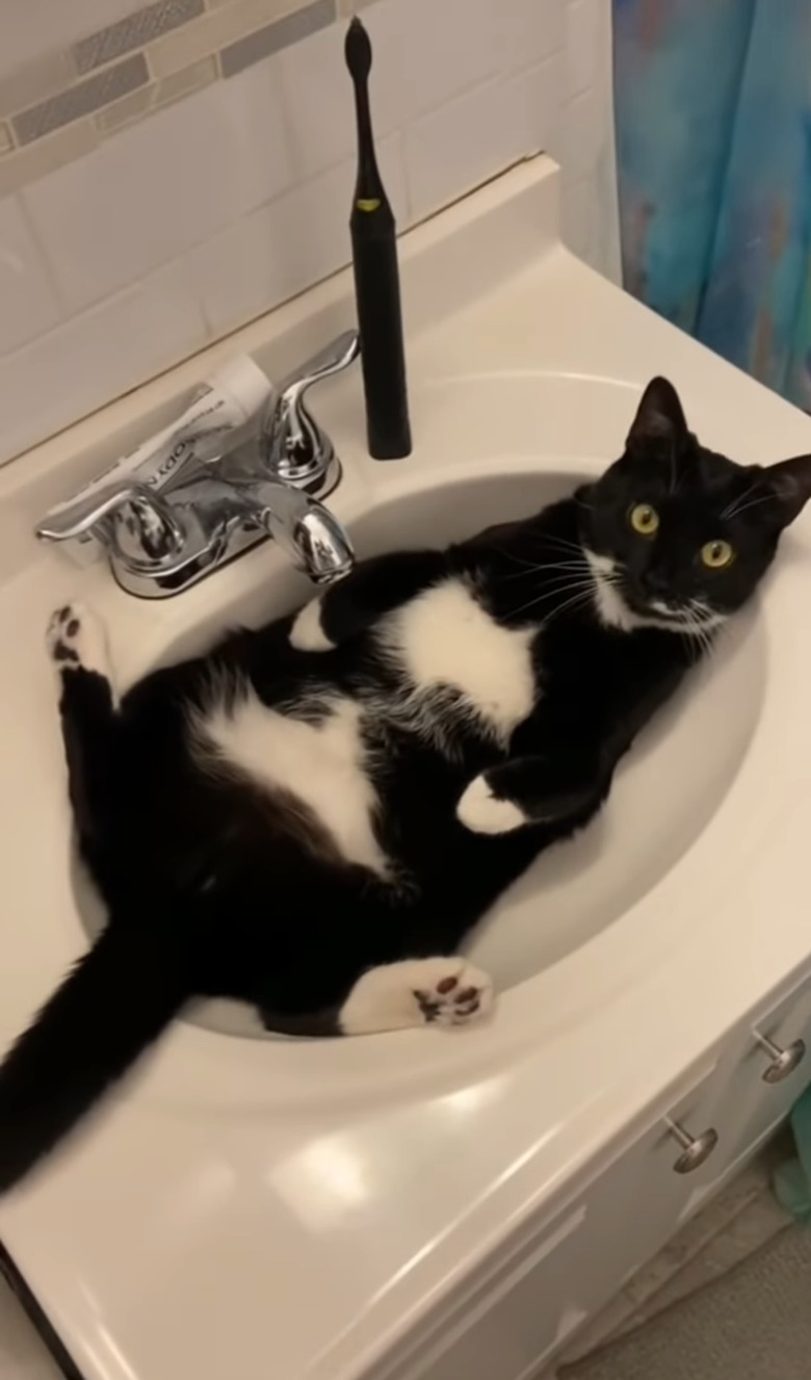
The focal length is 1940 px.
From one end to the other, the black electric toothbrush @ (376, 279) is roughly 8.8 inches.
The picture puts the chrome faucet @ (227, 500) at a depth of 40.5 inches.
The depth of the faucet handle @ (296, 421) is 41.2 inches.
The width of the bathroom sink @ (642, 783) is 15.4 inches.
